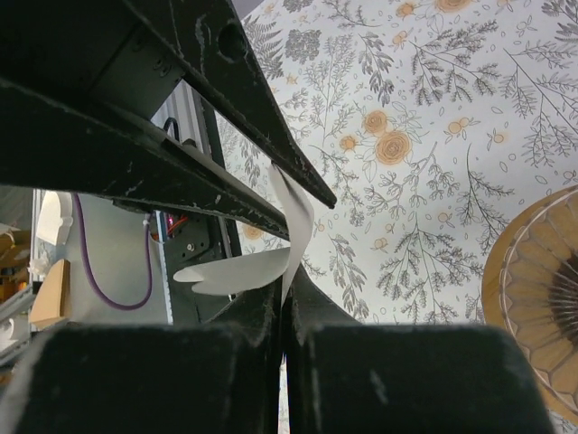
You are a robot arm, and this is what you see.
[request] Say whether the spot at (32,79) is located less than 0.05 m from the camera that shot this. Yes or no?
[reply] No
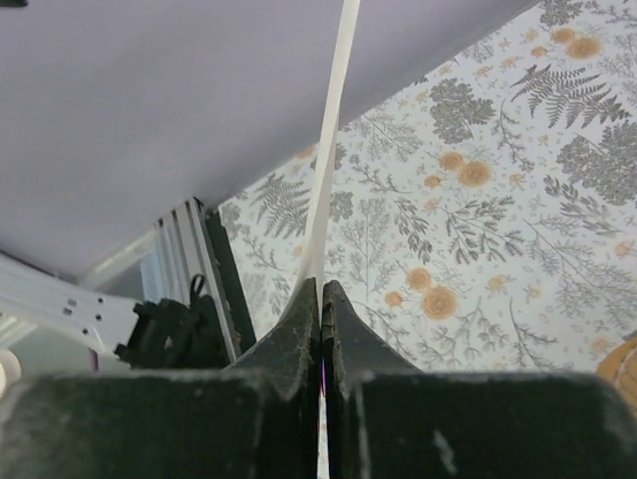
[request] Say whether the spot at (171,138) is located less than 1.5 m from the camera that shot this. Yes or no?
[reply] Yes
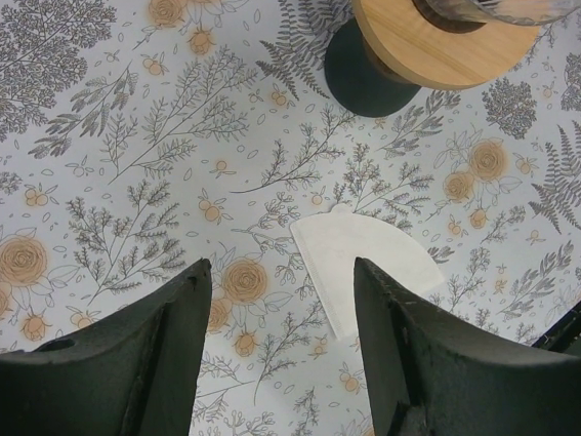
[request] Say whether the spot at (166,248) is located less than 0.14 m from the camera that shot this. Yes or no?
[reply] No
